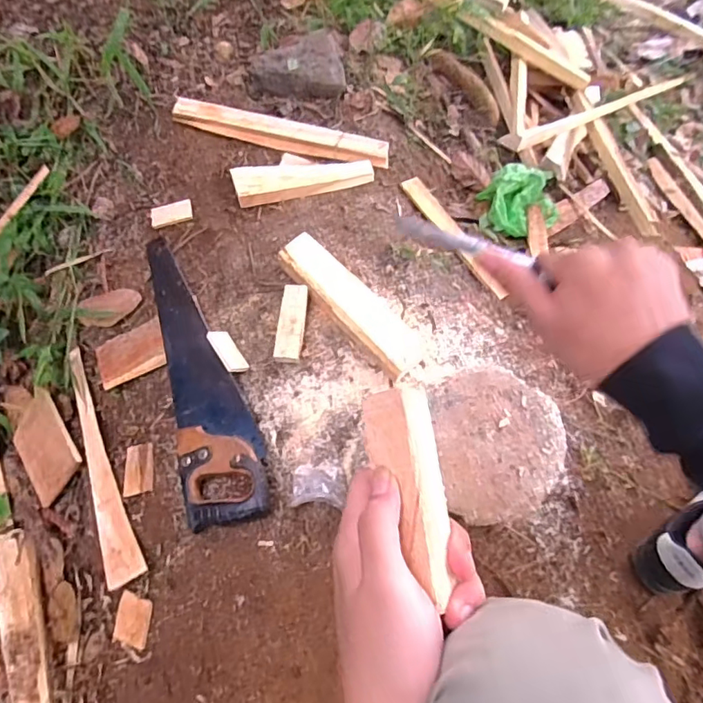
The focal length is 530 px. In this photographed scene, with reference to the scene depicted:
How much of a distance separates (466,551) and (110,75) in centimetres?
106.1

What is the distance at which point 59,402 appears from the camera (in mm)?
909

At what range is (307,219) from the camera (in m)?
0.923

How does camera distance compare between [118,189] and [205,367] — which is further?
[118,189]

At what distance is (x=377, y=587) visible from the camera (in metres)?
0.257

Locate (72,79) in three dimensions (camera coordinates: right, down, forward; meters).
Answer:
(-0.516, -0.504, 0.972)

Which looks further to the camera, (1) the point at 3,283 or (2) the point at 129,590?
(1) the point at 3,283

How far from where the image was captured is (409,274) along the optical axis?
89.4 centimetres

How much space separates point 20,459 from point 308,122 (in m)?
0.801

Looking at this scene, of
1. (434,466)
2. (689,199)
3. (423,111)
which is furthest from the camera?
(689,199)

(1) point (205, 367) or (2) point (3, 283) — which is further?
(2) point (3, 283)

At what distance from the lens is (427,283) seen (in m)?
0.897

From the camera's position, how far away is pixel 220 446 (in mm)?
721

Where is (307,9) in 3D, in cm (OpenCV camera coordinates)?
(-9.3, -72.8, 111.6)

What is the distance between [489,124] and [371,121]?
1.075 ft

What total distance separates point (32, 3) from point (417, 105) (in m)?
0.802

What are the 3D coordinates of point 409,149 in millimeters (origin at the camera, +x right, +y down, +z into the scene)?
(120, -418, 1095)

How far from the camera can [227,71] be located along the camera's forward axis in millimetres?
1032

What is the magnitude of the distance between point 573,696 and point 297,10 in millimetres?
1259

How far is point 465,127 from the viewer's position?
1195 mm

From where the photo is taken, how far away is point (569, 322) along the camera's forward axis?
32.9cm

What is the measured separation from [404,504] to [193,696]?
0.532m

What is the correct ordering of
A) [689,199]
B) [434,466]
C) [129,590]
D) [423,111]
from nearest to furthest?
1. [434,466]
2. [129,590]
3. [423,111]
4. [689,199]
